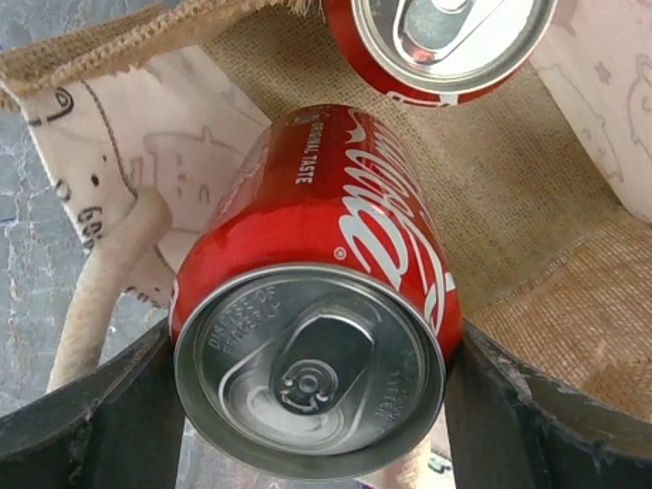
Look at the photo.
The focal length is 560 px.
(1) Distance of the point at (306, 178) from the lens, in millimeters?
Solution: ~121 mm
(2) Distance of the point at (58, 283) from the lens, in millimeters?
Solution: ~297 mm
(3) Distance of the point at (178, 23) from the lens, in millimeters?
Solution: ~110 mm
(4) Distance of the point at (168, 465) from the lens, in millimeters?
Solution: ~115 mm
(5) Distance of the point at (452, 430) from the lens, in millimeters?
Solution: ~127 mm
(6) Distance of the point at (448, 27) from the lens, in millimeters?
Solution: ~144 mm
